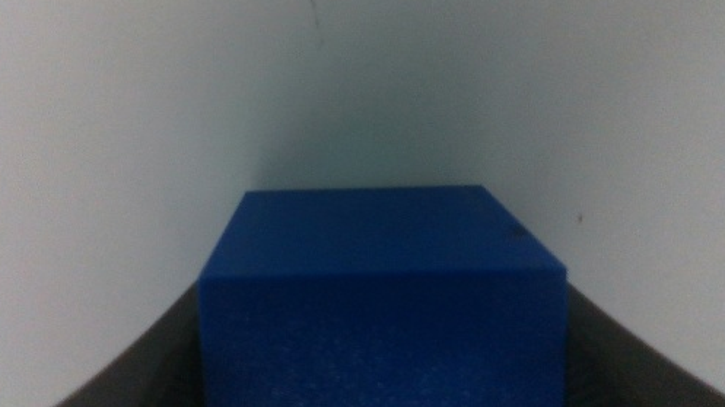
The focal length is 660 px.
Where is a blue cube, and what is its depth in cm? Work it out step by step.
Pixel: (382, 292)
Edges: (200, 304), (565, 304)
Size in the image = 565 - 200 = 365 px
Real size ≈ 5.5 cm
Distance from the camera = focal length · real size / size in the image = 660 · 5.5 / 365 = 9.9 cm
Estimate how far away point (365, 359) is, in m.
0.10
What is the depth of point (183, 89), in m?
0.15
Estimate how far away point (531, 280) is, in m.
0.10
